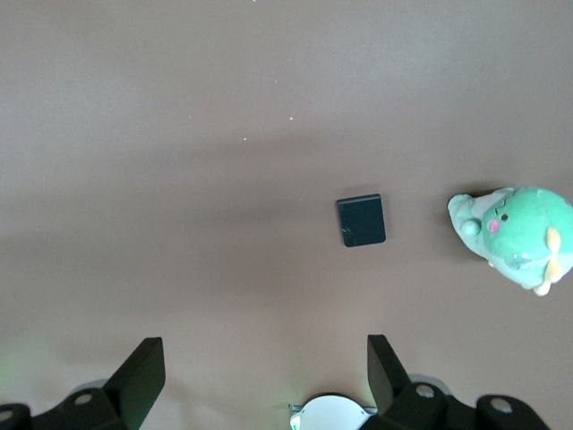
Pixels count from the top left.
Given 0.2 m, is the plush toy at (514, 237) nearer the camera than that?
no
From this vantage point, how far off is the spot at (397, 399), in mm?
104 mm
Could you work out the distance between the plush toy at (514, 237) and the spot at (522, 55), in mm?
268 mm
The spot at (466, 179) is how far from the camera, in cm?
54.6 cm
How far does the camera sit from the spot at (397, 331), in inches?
25.8 in
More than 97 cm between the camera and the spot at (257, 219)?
no
